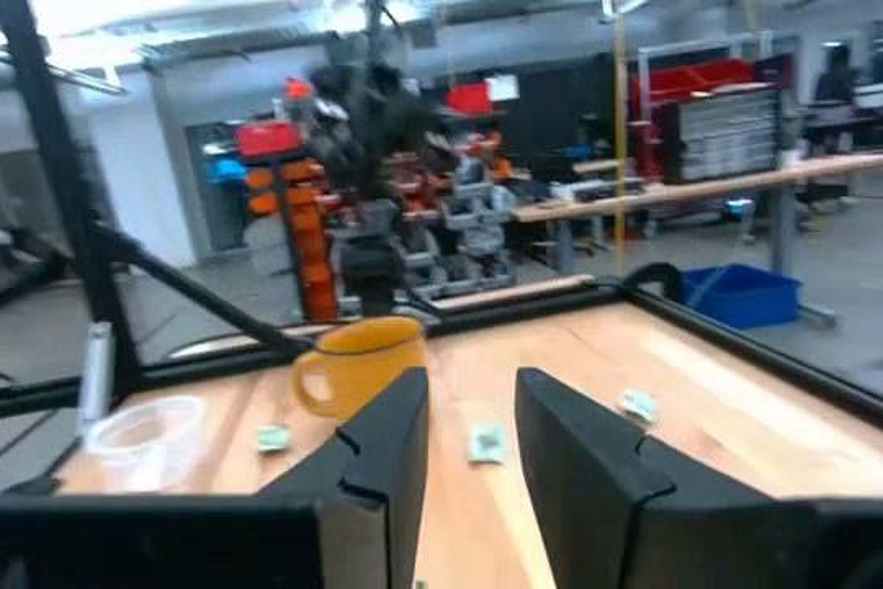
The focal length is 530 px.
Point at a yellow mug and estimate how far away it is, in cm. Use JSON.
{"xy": [362, 354], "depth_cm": 47.5}
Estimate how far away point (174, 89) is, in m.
4.832
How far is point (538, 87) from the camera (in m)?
3.762
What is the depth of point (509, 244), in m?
2.432
